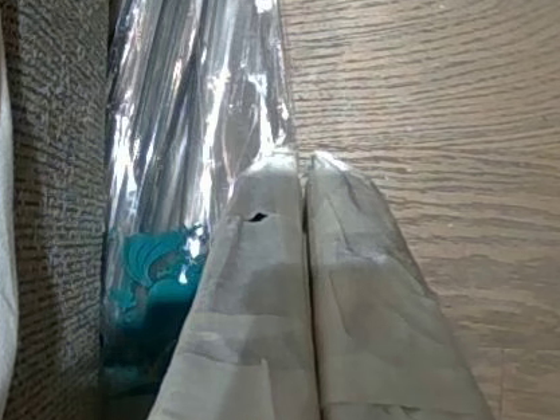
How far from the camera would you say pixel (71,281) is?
approx. 14.3 inches
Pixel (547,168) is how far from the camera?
approx. 23.3 inches
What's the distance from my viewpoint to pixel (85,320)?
approx. 15.5 inches
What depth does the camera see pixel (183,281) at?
approx. 19.3 inches
